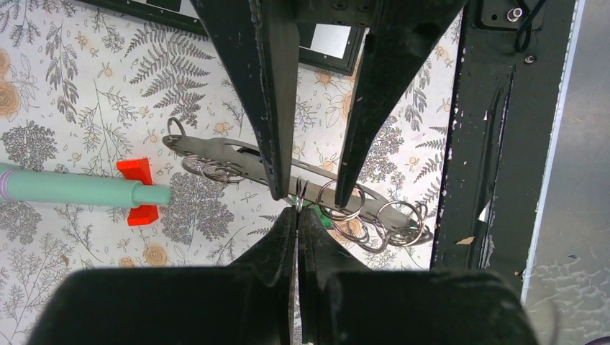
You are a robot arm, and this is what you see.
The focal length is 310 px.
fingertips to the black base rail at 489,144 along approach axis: 18.6 centimeters
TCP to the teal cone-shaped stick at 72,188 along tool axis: 12.3 centimeters
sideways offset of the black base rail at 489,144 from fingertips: 22.2 centimeters right
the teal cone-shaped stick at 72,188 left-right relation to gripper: left
